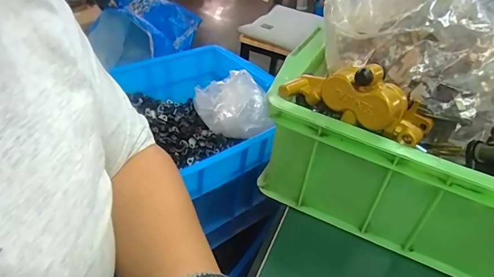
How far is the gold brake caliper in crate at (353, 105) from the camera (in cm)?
30.7
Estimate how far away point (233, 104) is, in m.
0.844
